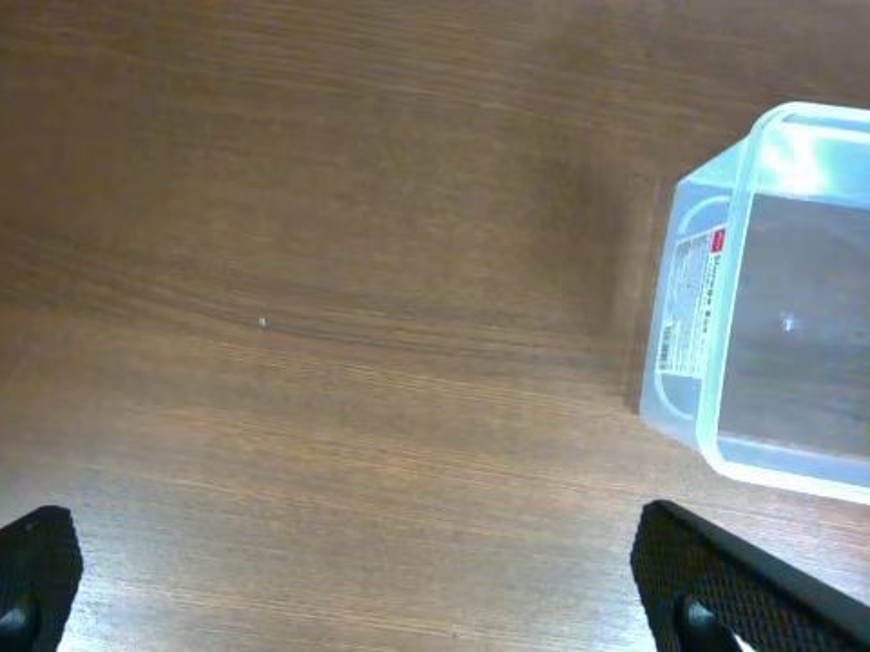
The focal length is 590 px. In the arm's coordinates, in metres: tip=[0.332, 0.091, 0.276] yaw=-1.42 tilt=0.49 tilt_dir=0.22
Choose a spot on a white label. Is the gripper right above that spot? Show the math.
White label: at (687, 319)
Going straight down, the gripper lands at: (373, 394)
Offset right in the picture ≈ 0.171 m
Offset up in the picture ≈ 0.049 m
Picture right, in the arm's axes = (cos(yaw), sin(yaw)) = (cos(-1.42), sin(-1.42)) = (0.150, -0.989)
Picture up, in the arm's axes = (-sin(yaw), cos(yaw)) = (0.989, 0.150)
Move = offset right × picture right + offset up × picture up = 0.171 × (0.150, -0.989) + 0.049 × (0.989, 0.150) = (0.074, -0.162) m
Target = tip + move = (0.332, 0.091) + (0.074, -0.162) = (0.406, -0.071) m
Distance to move = √(0.074² + (-0.162)²) = 0.178 m
Lined up (within 0.02 m)? 0.178 ≥ 0.02, so no
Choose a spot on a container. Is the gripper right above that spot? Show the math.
Container: at (791, 386)
Going straight down, the gripper lands at: (373, 394)
Offset right in the picture ≈ 0.270 m
Offset up in the picture ≈ 0.010 m
Picture right, in the arm's axes = (cos(yaw), sin(yaw)) = (cos(-1.42), sin(-1.42)) = (0.150, -0.989)
Picture up, in the arm's axes = (-sin(yaw), cos(yaw)) = (0.989, 0.150)
Move = offset right × picture right + offset up × picture up = 0.270 × (0.150, -0.989) + 0.010 × (0.989, 0.150) = (0.050, -0.266) m
Target = tip + move = (0.332, 0.091) + (0.050, -0.266) = (0.382, -0.175) m
Distance to move = √(0.050² + (-0.266)²) = 0.271 m
Lined up (within 0.02 m)? 0.271 ≥ 0.02, so no
